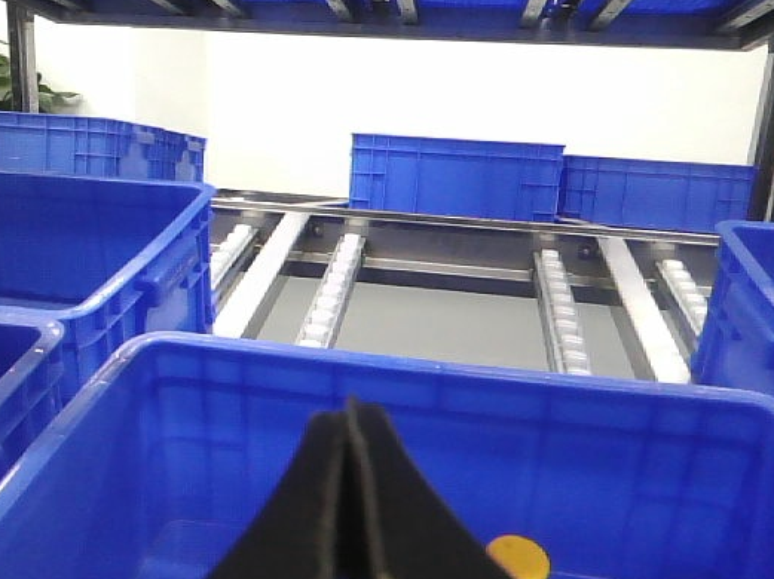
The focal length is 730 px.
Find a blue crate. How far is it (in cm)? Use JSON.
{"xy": [458, 177], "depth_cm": 141.9}
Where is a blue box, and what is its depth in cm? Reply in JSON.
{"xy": [666, 496], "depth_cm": 47.5}
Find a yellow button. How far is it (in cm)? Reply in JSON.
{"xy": [520, 555], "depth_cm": 43.3}
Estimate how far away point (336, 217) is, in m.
1.12
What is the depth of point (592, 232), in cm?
107.7
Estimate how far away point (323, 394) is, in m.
0.49
